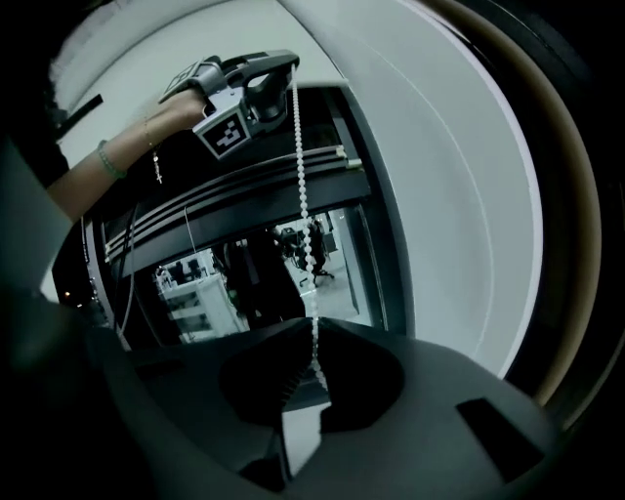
1. How far does pixel (369, 166) lie from the point of view of this shot? [cm] A rough figure will do.
Roughly 30 centimetres
2. What is the distance between the camera and pixel (290, 215)? [cm] A rough figure will do.
Roughly 32 centimetres
3. Depth reading at pixel (263, 224)? [cm] A rough figure will do.
Roughly 32 centimetres
